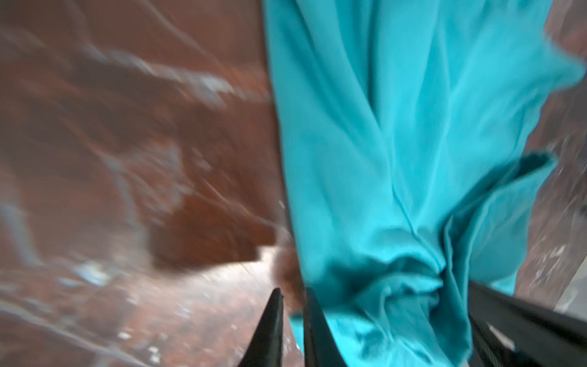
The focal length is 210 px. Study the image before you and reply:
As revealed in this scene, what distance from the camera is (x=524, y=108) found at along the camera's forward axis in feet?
0.452

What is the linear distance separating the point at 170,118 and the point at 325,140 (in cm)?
6.3

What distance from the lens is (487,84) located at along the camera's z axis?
0.120 m

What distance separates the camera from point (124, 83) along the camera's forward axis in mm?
67

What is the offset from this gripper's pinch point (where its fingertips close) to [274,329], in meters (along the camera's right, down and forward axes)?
(-0.005, -0.005, -0.025)

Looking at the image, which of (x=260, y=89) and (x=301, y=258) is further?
(x=301, y=258)

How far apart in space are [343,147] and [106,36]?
9.0cm

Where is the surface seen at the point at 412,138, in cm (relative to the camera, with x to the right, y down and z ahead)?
(6.3, -2.2, 10.7)

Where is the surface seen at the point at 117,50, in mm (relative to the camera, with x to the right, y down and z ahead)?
(-55, -39, 64)

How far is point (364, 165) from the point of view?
0.099 metres

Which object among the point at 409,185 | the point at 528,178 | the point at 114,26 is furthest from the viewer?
the point at 528,178

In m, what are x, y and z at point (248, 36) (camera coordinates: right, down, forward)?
(-0.016, -0.051, 0.076)

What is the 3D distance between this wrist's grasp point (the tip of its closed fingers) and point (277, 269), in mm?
22

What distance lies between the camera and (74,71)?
0.203ft

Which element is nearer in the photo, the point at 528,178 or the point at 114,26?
the point at 114,26

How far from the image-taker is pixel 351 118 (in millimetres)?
92

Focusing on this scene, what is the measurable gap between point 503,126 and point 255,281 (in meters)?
0.182

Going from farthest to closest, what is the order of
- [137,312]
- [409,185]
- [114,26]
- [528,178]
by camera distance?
[528,178] > [409,185] > [137,312] > [114,26]

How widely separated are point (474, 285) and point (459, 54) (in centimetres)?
13.9

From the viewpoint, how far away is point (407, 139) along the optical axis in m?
0.107

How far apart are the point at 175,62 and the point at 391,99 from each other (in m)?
0.089

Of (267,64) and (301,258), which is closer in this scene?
(267,64)

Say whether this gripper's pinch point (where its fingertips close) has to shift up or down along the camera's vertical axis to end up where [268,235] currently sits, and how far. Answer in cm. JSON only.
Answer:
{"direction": "up", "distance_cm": 2.6}

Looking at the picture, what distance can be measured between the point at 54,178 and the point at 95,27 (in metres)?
0.046

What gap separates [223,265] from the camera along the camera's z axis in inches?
3.91

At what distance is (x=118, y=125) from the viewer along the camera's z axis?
0.228 feet

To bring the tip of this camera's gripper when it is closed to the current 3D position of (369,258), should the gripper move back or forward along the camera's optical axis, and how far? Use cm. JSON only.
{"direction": "forward", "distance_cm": 2.2}
